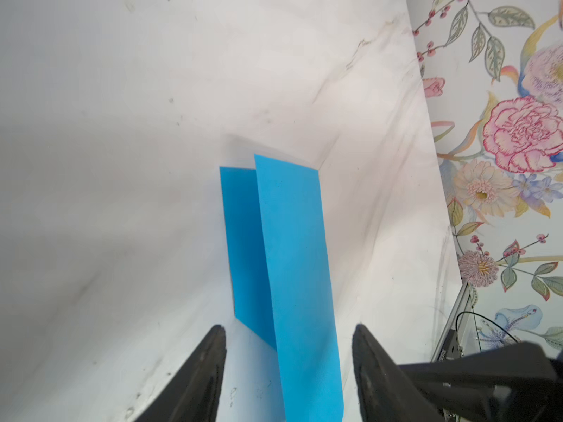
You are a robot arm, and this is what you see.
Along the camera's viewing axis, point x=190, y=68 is 16.0 centimetres out.
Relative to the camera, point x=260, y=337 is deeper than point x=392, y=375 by 10.3 centimetres.
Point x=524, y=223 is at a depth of 51.5 centimetres.
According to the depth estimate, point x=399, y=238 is 35.6 centimetres from the camera.
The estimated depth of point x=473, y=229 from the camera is 58.3 centimetres.
